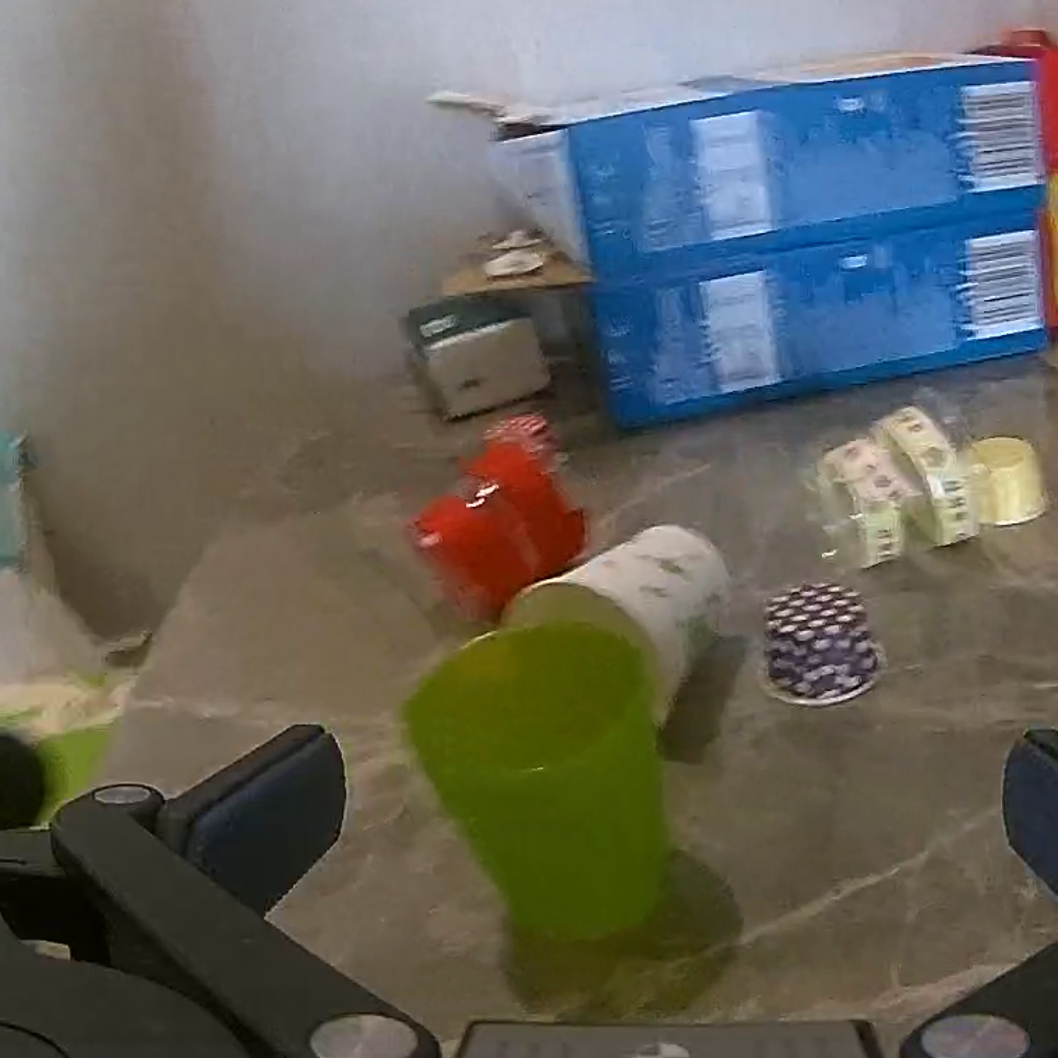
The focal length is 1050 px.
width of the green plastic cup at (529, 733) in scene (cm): 6.2
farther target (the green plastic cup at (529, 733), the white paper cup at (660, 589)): white paper cup
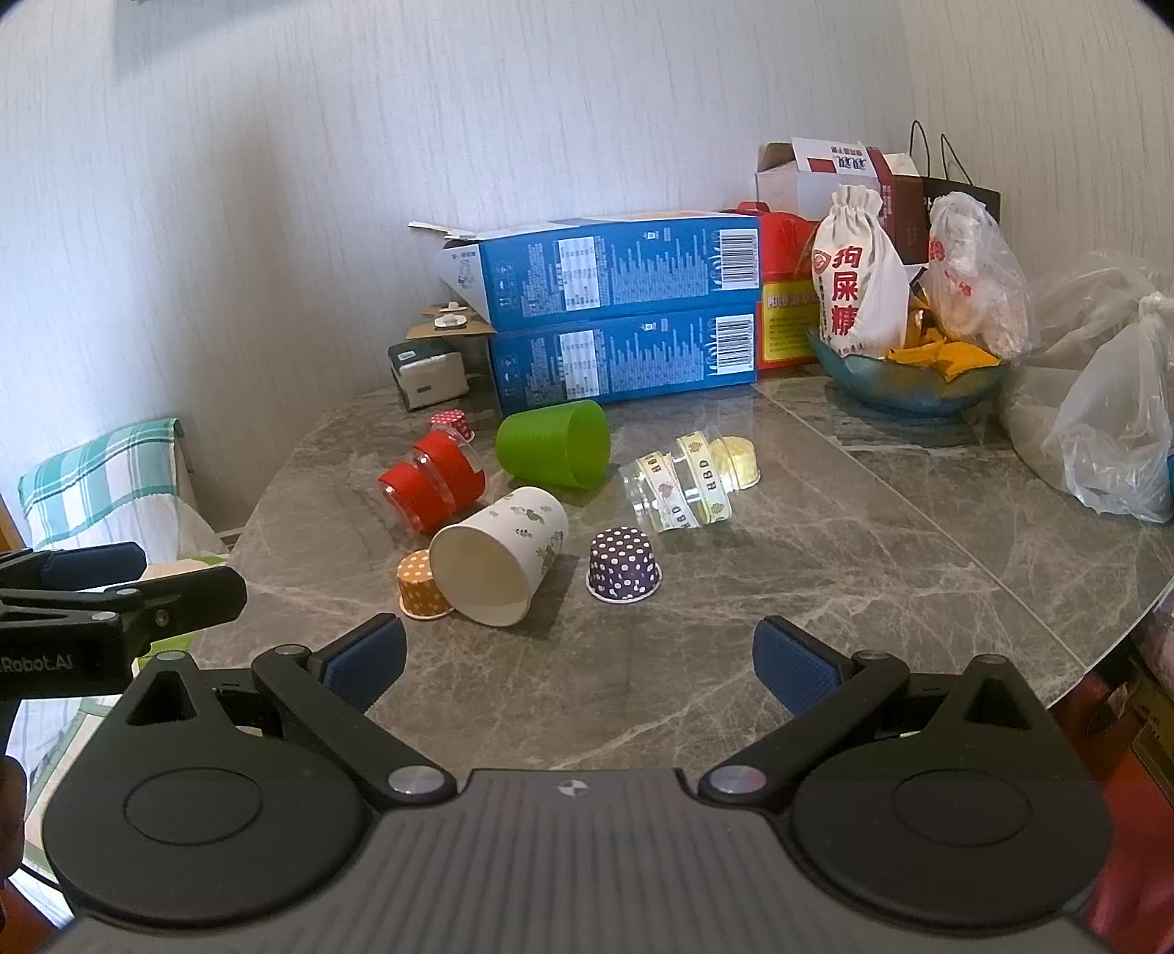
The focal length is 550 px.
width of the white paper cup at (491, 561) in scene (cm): 6.1
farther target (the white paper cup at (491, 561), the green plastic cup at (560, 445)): green plastic cup
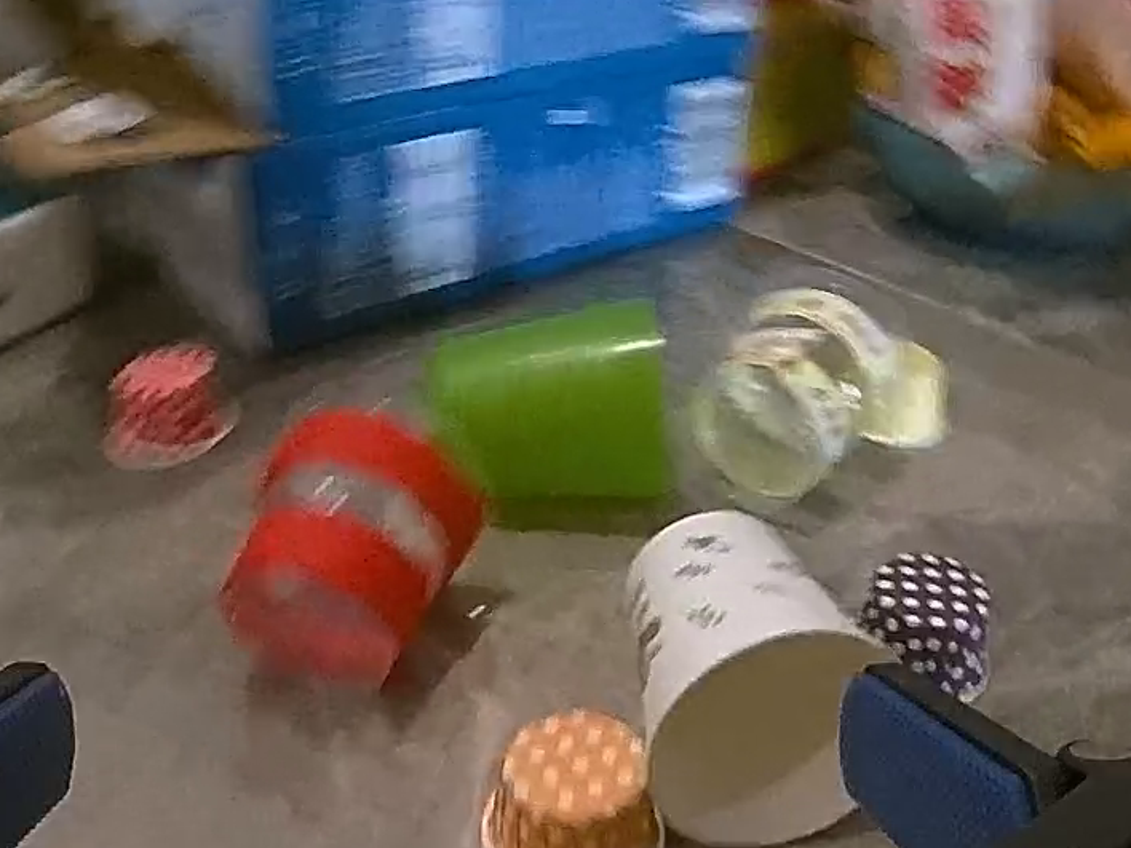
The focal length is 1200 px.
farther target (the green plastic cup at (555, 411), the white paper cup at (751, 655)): green plastic cup
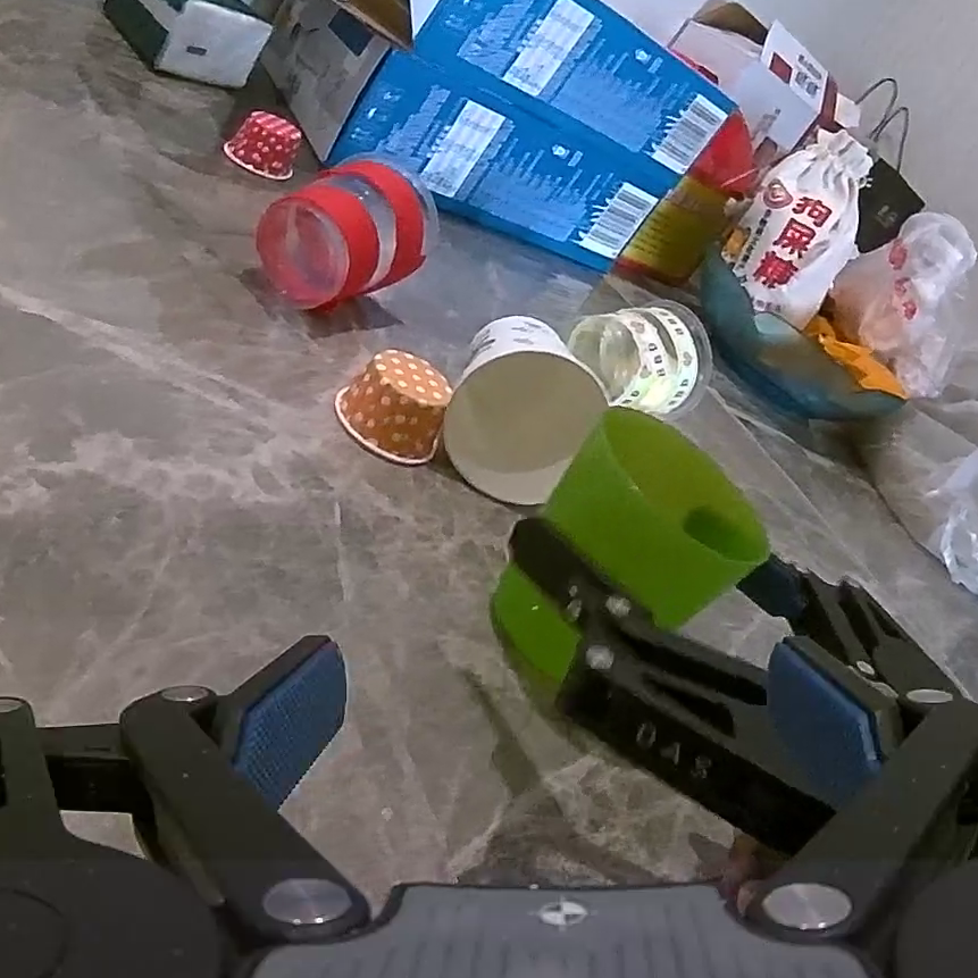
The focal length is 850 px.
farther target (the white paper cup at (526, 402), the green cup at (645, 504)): white paper cup
